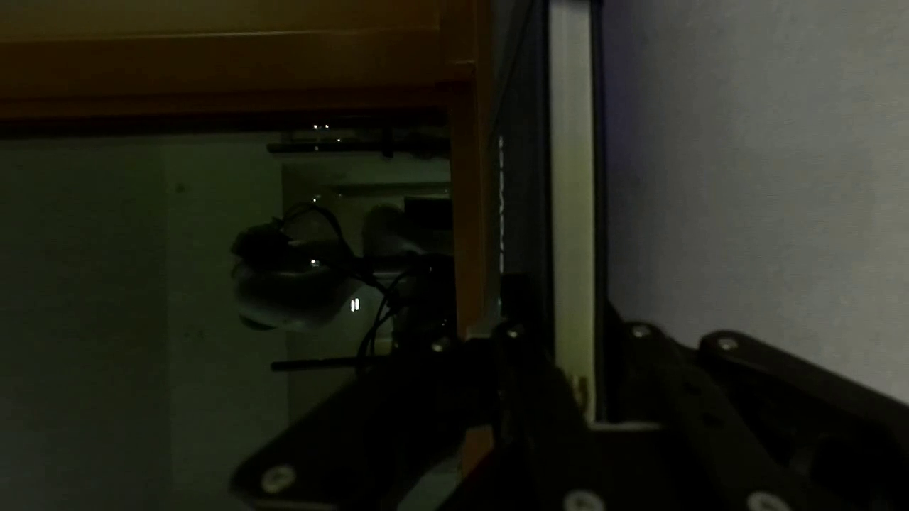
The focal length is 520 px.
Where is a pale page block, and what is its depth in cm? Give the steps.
Position in the image: (573, 177)
Edges: (552, 211), (594, 211)
Apparent size = 594 - 552 = 42 px
Actual size ≈ 1.0 cm
Depth = focal length × actual size / apparent size = 520 × 1.0 / 42 = 12.4 cm
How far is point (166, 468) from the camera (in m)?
3.677
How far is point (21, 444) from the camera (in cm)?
259.8
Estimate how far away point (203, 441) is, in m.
3.782
